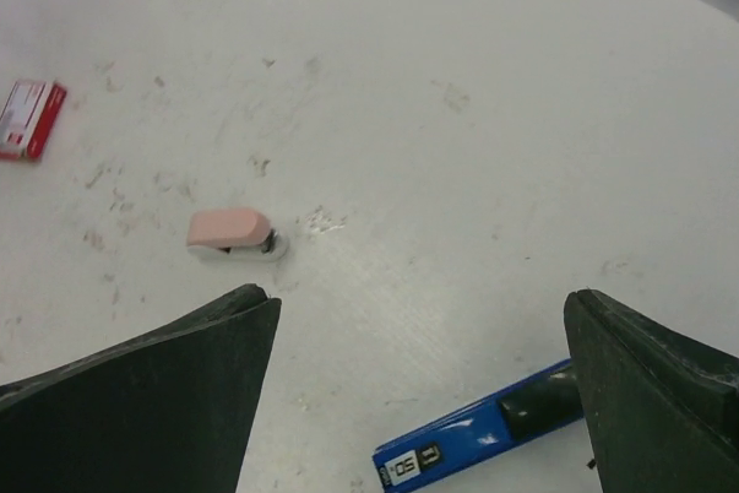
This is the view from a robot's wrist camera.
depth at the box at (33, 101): 42.0 centimeters.
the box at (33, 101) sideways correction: Left by 31.2 centimeters.
